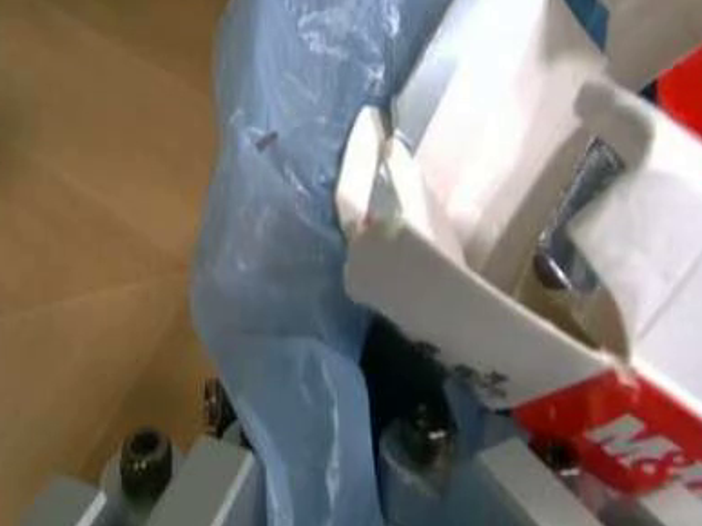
Prompt: Does the spot at (x=75, y=432) sit beyond the 100 cm mark from the camera?
A: Yes
B: No
Response: B: No

Prompt: Estimate how far the spot at (x=33, y=140) lies from the spot at (x=33, y=316) in the physical scene.
A: 16 cm
B: 8 cm
Response: A: 16 cm

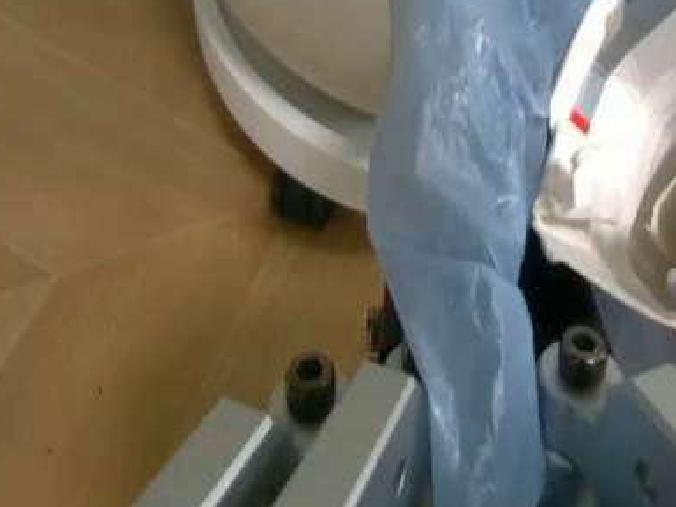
Prompt: Does the spot at (x=247, y=351) sit beyond the 30 cm mark from the camera?
A: Yes
B: No
Response: A: Yes

Prompt: Estimate how far the spot at (x=354, y=154) lies from the spot at (x=113, y=111) in the physical scene.
A: 4 cm
B: 14 cm
C: 26 cm
D: 8 cm
Response: C: 26 cm

